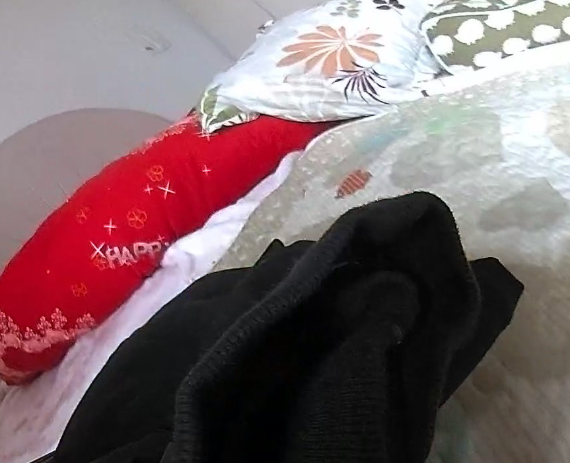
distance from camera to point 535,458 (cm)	12.4
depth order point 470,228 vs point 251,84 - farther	point 251,84
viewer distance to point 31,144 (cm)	146.8
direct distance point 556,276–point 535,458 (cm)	10.5
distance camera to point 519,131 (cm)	32.6
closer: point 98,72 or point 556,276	point 556,276
